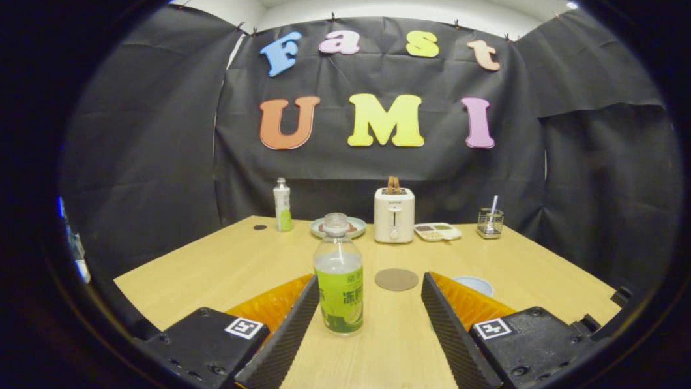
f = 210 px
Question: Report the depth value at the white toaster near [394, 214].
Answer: 60.4 centimetres.

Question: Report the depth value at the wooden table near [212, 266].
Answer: 41.1 centimetres.

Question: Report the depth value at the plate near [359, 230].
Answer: 69.3 centimetres.

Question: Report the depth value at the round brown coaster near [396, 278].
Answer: 40.5 centimetres.

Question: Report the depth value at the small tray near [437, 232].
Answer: 65.6 centimetres.

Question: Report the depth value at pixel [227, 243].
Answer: 57.7 centimetres.

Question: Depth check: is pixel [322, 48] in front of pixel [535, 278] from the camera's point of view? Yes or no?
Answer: No.

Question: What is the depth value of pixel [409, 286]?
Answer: 36.6 centimetres.

